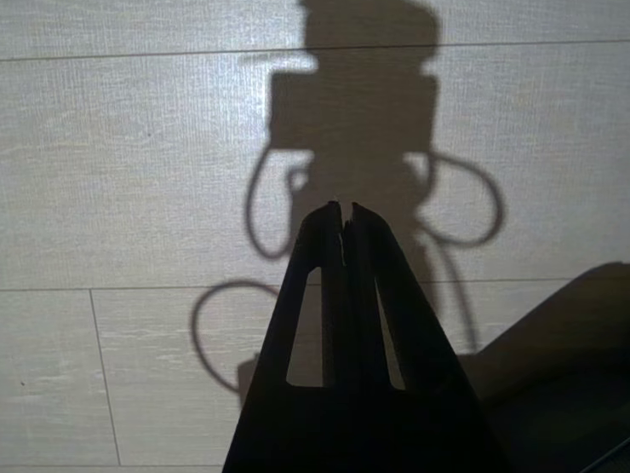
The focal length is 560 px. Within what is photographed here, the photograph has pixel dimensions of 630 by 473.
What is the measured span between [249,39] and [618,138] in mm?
305

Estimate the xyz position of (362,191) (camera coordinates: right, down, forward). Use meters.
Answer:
(0.039, -0.038, 0.465)

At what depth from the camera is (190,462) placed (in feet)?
1.817

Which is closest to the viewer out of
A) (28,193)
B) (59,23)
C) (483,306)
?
(59,23)

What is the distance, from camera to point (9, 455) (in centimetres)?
55.3

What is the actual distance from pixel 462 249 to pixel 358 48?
189mm

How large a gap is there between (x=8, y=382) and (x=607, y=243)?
568mm

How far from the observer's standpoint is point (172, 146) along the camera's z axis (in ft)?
1.480

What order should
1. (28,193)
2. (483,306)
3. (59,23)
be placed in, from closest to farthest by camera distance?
(59,23), (28,193), (483,306)

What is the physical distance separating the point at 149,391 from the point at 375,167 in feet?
0.989

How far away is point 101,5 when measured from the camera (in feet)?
1.367

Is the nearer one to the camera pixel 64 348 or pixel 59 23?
pixel 59 23

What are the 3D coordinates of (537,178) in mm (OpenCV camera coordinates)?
(183, -48, 463)

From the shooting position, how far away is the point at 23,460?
0.554 meters

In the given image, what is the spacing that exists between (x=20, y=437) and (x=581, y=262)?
1.849 ft

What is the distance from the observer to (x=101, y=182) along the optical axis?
460 mm

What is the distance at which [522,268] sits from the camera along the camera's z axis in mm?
489

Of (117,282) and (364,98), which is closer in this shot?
(364,98)

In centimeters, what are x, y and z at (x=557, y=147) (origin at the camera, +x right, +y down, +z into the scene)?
(19.6, -7.2, 45.5)

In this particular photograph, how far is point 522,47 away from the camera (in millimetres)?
431

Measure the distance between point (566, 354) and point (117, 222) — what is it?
42.3 centimetres

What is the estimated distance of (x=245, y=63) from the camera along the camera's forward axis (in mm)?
431

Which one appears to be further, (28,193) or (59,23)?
(28,193)
